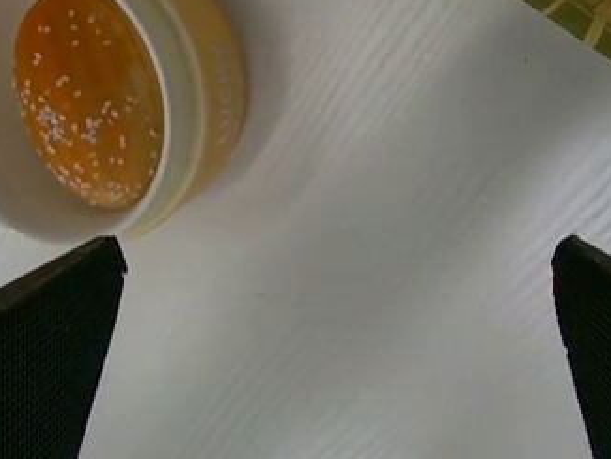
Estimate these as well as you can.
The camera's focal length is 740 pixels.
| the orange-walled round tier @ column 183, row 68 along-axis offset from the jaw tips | 102 millimetres |
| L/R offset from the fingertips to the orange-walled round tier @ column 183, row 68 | left by 53 millimetres |
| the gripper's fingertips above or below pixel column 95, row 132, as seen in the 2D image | below |
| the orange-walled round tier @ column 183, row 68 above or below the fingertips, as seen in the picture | above |
